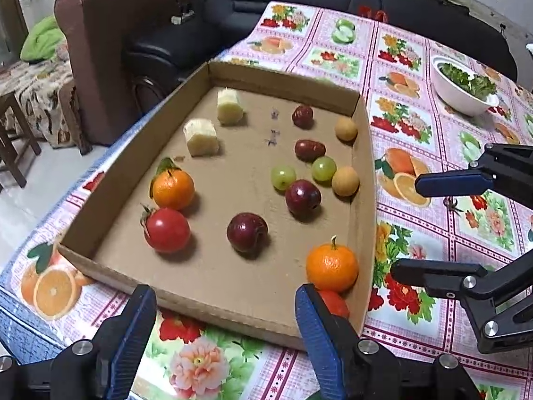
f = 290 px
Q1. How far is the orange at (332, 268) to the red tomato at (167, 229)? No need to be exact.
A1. Approx. 0.11m.

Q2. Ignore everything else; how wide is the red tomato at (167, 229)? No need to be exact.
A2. Approx. 0.03m.

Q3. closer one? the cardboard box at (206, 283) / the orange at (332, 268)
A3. The orange.

